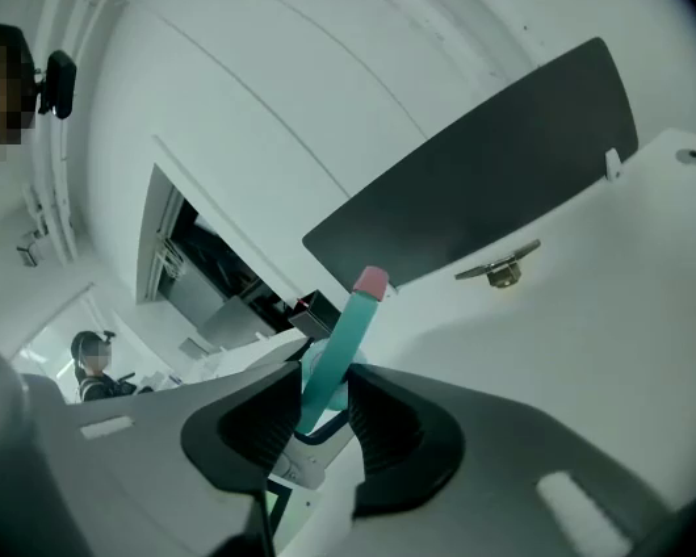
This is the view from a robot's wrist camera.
Operator: What is the distance between the camera and the point at (313, 109) in centimeters?
Robot: From where the picture was taken, the point at (313, 109) is about 45.6 centimeters away.
Operator: What's the distance to the point at (191, 335) from the camera position in centimeters?
Robot: The camera depth at the point at (191, 335) is 188.3 centimeters.
Operator: Please compare the point at (181, 197) and the point at (296, 314) and say which is nearer to the camera.
Robot: In the comparison between the point at (181, 197) and the point at (296, 314), the closer to the camera is the point at (296, 314).
Operator: How far does the point at (170, 293) lie from the point of view of this shot in centimeters?
Robot: The point at (170, 293) lies at roughly 170.1 centimeters from the camera.
Operator: So how far away from us is the point at (441, 355) in this picture in centimeters?
Robot: The camera is separated from the point at (441, 355) by 29.9 centimeters.
Operator: In this image, is the point at (327, 100) over 20 centimeters away from the camera? Return a boolean.
Robot: true
